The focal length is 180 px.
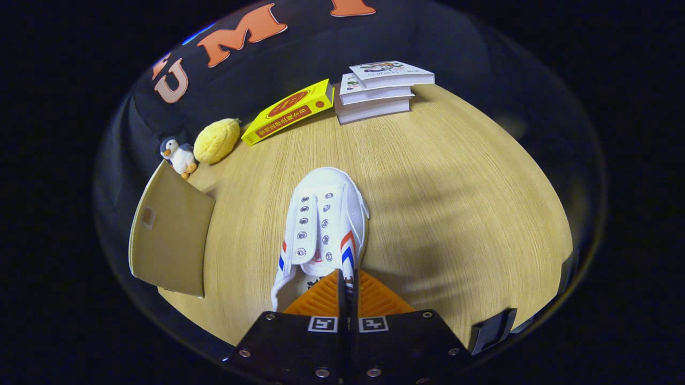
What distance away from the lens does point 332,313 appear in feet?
0.270

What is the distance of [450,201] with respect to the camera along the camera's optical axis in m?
0.182

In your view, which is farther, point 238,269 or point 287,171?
point 287,171

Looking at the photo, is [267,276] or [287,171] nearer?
[267,276]

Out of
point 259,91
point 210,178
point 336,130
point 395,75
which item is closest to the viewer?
point 395,75

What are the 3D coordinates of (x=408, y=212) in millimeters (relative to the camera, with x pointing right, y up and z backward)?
(67, -17, -190)

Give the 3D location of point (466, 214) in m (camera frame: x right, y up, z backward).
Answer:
(0.132, -0.020, -0.166)

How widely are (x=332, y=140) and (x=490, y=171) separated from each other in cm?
28.0

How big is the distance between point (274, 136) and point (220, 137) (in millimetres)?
186

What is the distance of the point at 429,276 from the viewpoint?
142 mm

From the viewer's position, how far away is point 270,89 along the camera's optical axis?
506mm

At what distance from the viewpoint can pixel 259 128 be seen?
374mm

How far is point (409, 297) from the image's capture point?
136 millimetres

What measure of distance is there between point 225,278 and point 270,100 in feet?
2.325

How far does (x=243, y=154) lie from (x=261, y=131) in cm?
9.3

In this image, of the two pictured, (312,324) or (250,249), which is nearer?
(312,324)

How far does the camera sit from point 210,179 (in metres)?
0.409

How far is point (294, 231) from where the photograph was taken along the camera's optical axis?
0.161 meters

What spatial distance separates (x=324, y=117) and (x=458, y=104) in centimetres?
32.7

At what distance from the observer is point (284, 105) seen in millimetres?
395

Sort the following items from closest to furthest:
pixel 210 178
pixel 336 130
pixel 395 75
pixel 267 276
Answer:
1. pixel 267 276
2. pixel 395 75
3. pixel 336 130
4. pixel 210 178

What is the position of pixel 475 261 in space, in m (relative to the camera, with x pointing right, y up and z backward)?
(0.128, -0.072, -0.133)

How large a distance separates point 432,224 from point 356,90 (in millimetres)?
304
